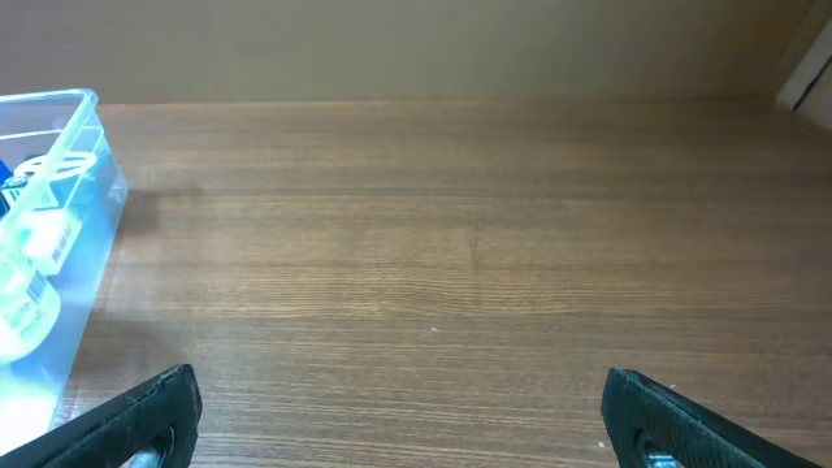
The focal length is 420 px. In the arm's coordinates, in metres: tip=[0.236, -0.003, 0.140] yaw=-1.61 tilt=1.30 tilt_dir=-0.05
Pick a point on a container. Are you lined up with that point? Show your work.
Container: pixel (53, 115)
Going straight down, the gripper lands: below the picture
Offset right in the picture ~ -0.313 m
Offset up in the picture ~ 0.292 m
Picture right, in the arm's axes = (cos(yaw), sin(yaw)) = (cos(-1.61), sin(-1.61)) = (-0.039, -0.999)
Picture up, in the arm's axes = (-sin(yaw), cos(yaw)) = (0.999, -0.039)
Move = offset right * picture right + offset up * picture up = -0.313 * (-0.039, -0.999) + 0.292 * (0.999, -0.039) = (0.304, 0.301) m
Goal = tip + move = (0.236, -0.003) + (0.304, 0.301) = (0.540, 0.298) m
Distance to move = sqrt(0.304**2 + 0.301**2) = 0.428 m
Lined up (within 0.02 m)? 0.428 >= 0.02, so no
